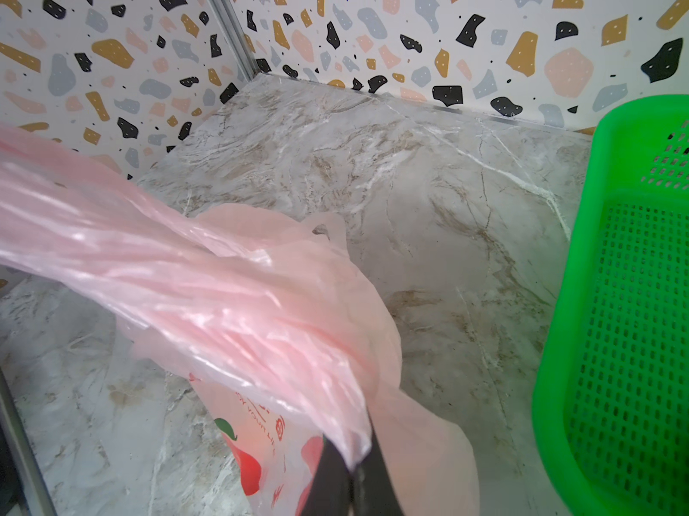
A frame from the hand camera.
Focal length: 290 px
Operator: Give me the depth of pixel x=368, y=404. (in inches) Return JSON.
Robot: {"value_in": 3.2}
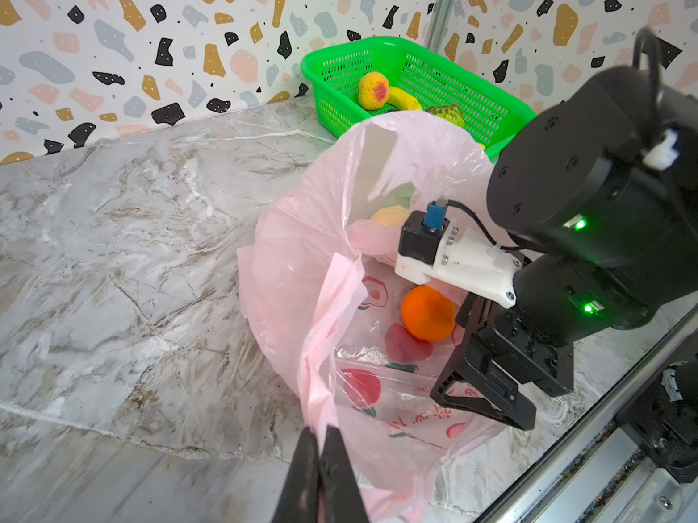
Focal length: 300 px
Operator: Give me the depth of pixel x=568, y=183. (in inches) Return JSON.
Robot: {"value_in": 5.2}
